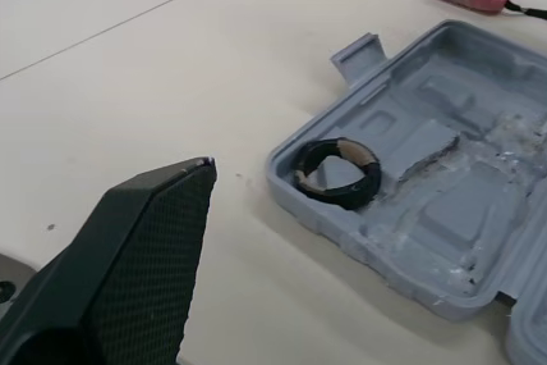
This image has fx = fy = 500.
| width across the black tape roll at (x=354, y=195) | 4 cm |
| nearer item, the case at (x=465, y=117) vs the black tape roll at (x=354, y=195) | the black tape roll |
